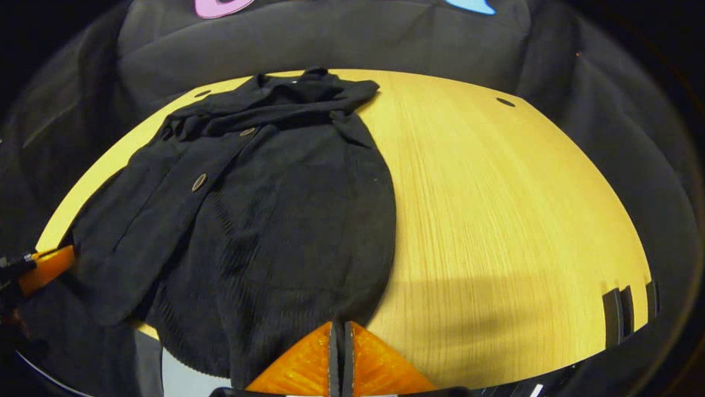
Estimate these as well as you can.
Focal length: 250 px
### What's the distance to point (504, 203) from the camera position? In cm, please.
Point (504, 203) sits about 21.5 cm away.

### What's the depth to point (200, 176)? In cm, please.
Roughly 21.9 cm.

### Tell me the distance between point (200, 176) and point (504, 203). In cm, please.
Around 30.1 cm.

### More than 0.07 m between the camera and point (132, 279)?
Yes

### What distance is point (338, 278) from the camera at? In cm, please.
Depth: 14.8 cm.

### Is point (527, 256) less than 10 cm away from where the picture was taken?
No

